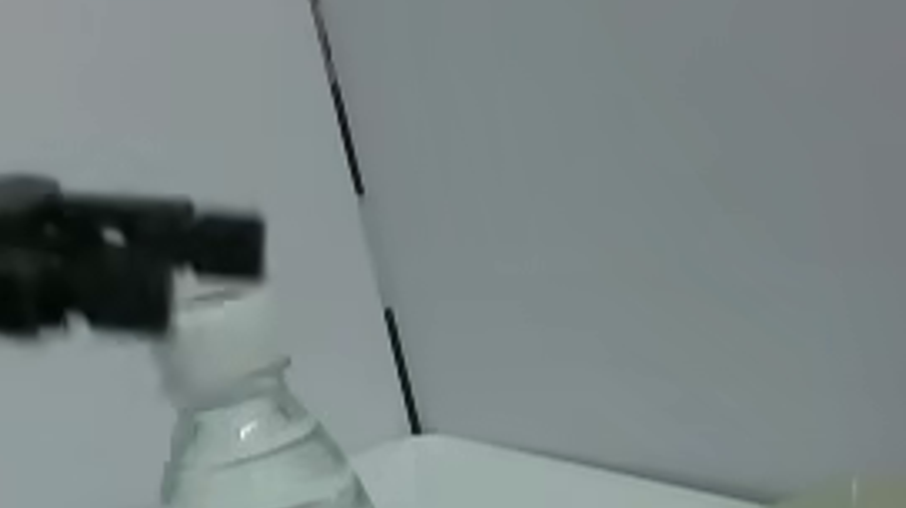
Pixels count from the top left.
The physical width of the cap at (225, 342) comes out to 2.9 cm.
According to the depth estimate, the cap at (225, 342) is 48.6 cm from the camera.
